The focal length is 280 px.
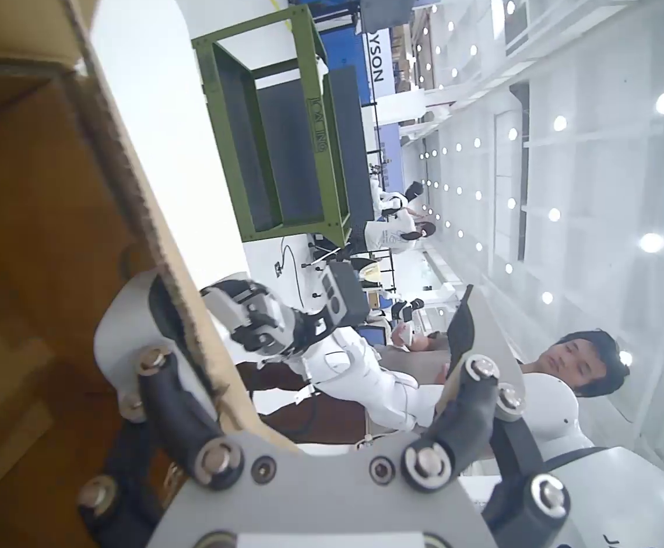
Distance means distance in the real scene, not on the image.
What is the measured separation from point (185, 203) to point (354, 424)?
873 mm

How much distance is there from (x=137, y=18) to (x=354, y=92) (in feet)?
3.388

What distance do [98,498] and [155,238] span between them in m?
0.070

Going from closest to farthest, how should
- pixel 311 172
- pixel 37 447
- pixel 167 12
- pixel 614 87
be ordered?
pixel 37 447, pixel 167 12, pixel 311 172, pixel 614 87

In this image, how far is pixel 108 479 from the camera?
6.1cm

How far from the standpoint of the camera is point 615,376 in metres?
0.753

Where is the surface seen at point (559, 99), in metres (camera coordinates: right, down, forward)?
(3.163, -2.412, 3.686)

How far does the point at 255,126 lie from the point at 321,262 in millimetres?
2499

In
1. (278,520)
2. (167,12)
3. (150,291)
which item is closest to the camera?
(278,520)

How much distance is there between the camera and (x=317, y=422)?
3.171 ft

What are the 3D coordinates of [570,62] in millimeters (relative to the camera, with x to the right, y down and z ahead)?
(3133, -2772, 3401)

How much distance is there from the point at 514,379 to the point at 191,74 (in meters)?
0.642

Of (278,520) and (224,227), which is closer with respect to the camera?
(278,520)

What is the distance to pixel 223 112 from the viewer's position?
0.926m

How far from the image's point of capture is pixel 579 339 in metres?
0.833

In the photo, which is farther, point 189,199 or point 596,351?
point 596,351

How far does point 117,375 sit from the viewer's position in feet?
0.242

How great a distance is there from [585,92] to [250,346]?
5.010 m

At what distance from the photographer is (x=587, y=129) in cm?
334.1

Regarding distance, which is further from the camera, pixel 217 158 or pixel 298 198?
pixel 298 198

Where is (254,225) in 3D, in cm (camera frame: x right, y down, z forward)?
(-31.8, -19.9, 113.2)

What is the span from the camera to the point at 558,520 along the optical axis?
56mm

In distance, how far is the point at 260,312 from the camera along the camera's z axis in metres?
0.291
